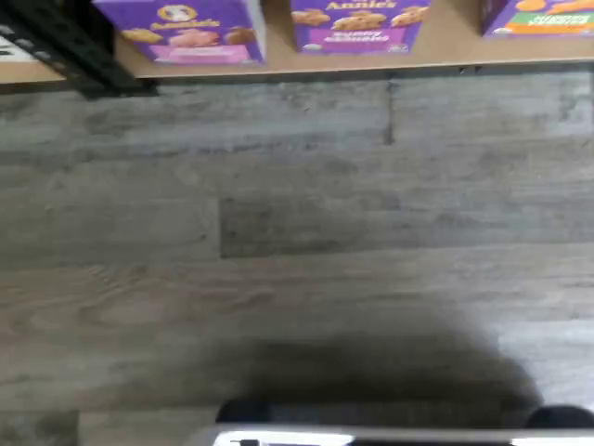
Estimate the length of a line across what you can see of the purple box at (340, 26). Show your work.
Physical span ≈ 13.6 cm
Edge pixels: (294, 26), (419, 26)
Span in the image = 419 - 294 = 125 px
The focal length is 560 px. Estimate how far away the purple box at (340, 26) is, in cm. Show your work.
Depth = focal length × physical span / span in the image = 560 × 13.6 / 125 = 60.9 cm
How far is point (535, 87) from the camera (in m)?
0.754
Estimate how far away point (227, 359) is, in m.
0.757
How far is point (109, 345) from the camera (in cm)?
76.7
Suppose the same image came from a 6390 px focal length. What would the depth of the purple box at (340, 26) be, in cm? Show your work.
Depth = focal length × physical span / span in the image = 6390 × 13.6 / 125 = 695.2 cm
